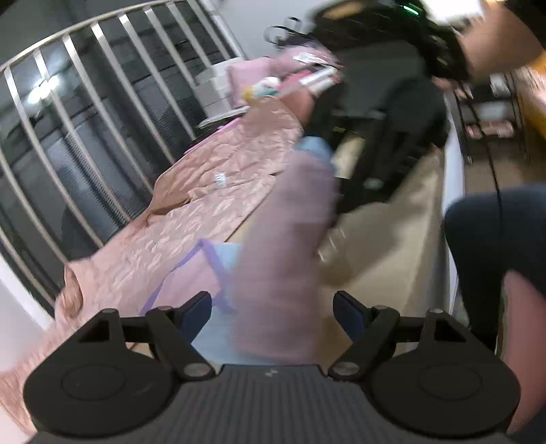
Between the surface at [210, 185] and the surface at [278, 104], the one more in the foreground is the surface at [278, 104].
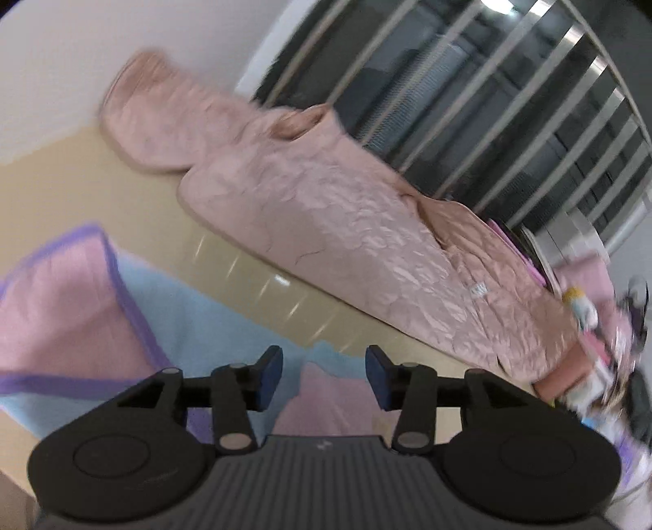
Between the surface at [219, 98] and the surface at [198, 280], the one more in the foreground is the surface at [198, 280].
